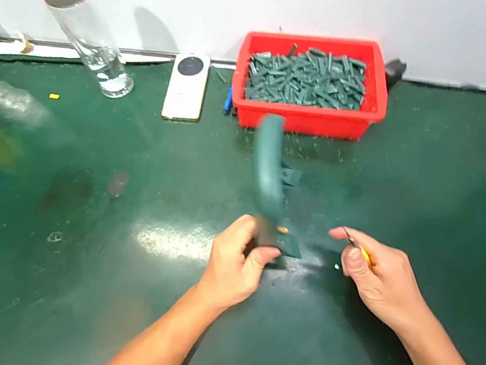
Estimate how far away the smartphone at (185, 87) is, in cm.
52.6
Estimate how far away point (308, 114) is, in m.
0.436
